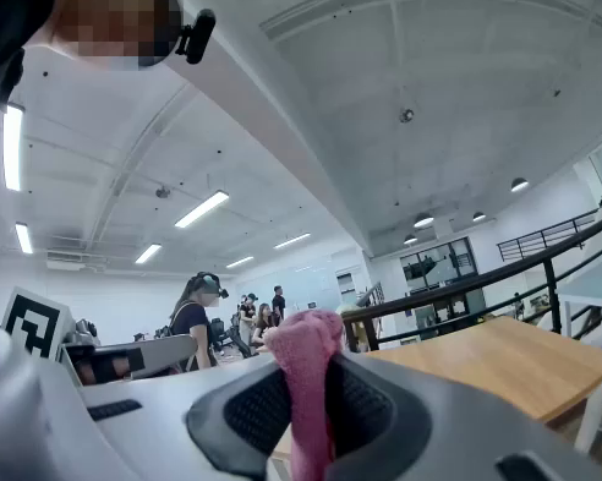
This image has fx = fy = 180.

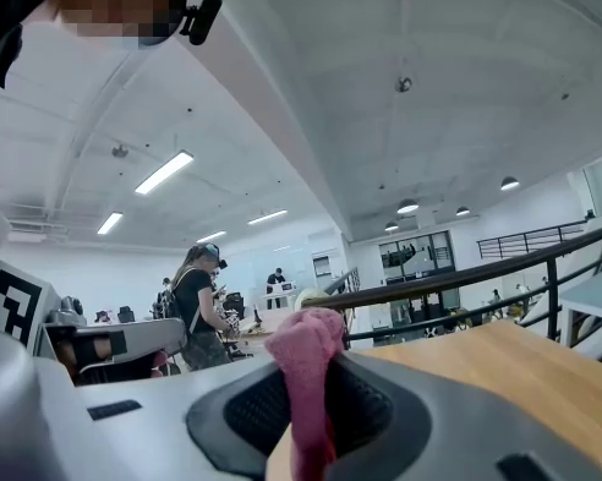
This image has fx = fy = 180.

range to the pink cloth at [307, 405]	0.08 meters.
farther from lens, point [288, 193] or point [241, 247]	Point [241, 247].
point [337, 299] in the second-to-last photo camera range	5.33 meters.
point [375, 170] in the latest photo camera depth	4.12 meters.
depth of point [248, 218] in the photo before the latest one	4.93 meters.
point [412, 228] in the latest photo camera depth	5.76 meters.
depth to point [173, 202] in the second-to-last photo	3.52 meters.
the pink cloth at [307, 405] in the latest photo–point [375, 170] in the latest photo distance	4.75 meters.
